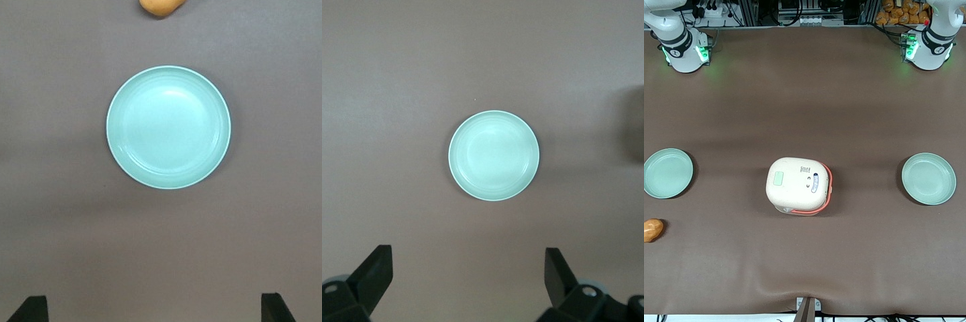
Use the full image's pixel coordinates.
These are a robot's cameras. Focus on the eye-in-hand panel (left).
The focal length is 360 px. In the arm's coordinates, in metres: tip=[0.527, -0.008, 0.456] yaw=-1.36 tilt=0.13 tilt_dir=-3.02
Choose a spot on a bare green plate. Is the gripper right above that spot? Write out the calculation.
Bare green plate: pixel (168, 127)
Where the gripper would land: (179, 129)
Offset right in the image ~ -0.018 m
Offset up in the image ~ 0.004 m
Image right, in the arm's axes = (cos(yaw), sin(yaw)) = (cos(-1.36), sin(-1.36)) = (0.209, -0.978)
Image up, in the arm's axes = (-sin(yaw), cos(yaw)) = (0.978, 0.209)
Move = offset right * image right + offset up * image up = -0.018 * (0.209, -0.978) + 0.004 * (0.978, 0.209) = (0.000, 0.018) m
New position = tip + move = (0.527, -0.008) + (0.000, 0.018) = (0.527, 0.010) m
Length of the move = sqrt(0.000**2 + 0.018**2) = 0.018 m
Lined up (within 0.02 m)? 0.018 < 0.02, so yes
